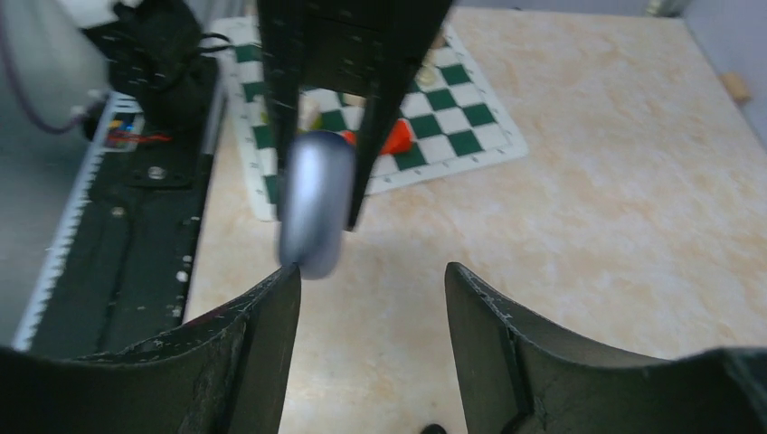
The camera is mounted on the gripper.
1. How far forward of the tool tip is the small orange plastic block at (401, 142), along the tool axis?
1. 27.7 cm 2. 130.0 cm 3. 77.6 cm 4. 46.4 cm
1.
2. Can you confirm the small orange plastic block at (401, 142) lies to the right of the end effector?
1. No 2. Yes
2.
